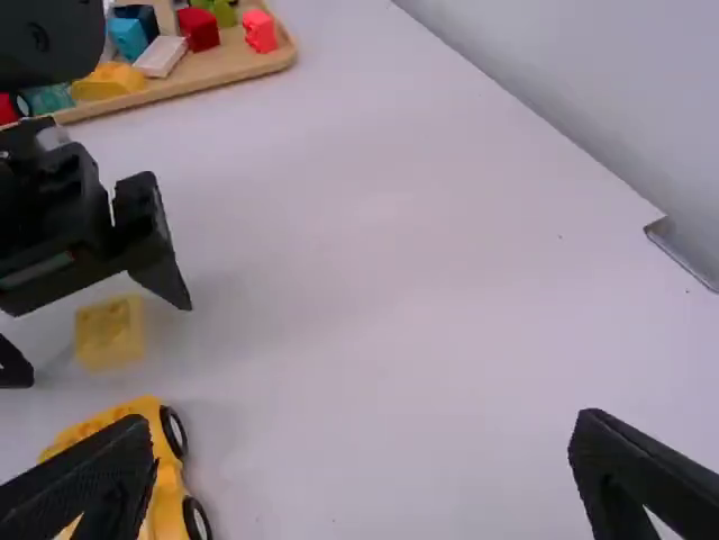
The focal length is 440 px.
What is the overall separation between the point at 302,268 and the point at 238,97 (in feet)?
0.746

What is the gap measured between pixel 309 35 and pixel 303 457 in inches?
18.34

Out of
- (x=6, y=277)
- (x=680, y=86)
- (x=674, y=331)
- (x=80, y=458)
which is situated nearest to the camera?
(x=80, y=458)

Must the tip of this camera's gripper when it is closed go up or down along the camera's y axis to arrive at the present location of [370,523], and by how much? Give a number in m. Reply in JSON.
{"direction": "down", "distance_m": 0.084}

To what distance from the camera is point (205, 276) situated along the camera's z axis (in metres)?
0.300

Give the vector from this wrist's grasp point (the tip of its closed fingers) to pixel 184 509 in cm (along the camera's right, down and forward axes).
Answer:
(-7.7, 6.6, 9.4)

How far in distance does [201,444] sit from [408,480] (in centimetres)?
11.0

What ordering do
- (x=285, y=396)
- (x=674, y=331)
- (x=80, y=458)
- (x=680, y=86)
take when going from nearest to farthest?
(x=80, y=458) → (x=285, y=396) → (x=674, y=331) → (x=680, y=86)

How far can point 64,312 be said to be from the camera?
0.284m

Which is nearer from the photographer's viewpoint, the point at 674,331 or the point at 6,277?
the point at 6,277

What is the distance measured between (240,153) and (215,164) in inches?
0.96

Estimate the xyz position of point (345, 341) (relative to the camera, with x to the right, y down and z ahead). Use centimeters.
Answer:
(-0.9, 4.0, 26.9)

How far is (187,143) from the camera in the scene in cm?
38.8

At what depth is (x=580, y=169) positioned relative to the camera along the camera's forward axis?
36.2cm

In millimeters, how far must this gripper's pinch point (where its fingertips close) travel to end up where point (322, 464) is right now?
147

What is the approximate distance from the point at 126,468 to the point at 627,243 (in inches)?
13.17

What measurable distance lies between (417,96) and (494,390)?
30.0cm

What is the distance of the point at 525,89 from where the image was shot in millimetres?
443

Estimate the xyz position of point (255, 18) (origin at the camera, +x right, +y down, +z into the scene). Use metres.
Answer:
(-0.110, -0.268, 0.457)

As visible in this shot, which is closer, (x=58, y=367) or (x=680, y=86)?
(x=58, y=367)

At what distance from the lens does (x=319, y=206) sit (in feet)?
1.111

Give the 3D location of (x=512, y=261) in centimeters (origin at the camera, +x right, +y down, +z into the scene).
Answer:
(10.5, -0.9, 30.5)

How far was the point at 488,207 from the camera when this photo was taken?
1.102ft

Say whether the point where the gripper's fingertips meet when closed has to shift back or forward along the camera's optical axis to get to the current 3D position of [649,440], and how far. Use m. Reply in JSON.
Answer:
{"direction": "back", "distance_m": 0.020}

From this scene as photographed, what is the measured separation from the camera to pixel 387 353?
10.38 inches

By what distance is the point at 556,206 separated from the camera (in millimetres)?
336

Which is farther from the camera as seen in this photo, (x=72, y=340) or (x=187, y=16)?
(x=187, y=16)
